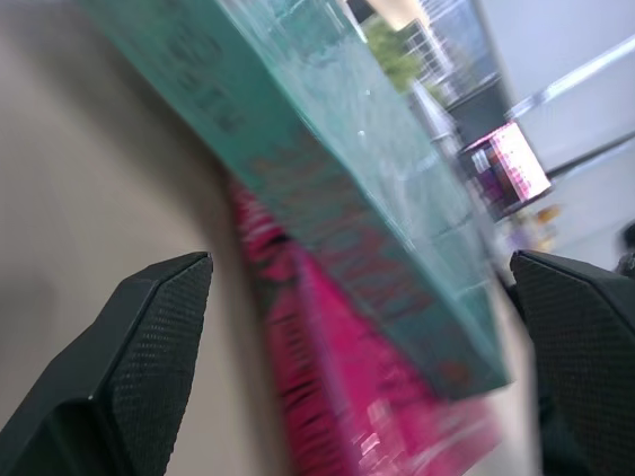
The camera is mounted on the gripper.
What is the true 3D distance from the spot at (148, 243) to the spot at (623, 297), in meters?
Around 0.118 m, point to point.
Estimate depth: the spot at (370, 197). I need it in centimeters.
That's 15.1 cm.
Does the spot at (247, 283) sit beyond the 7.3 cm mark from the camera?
yes
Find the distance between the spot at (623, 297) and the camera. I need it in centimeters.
Approximately 6.9 cm.
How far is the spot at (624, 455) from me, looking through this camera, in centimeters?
I'd say 6.4 cm.
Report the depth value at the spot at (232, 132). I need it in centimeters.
About 14.1 cm.
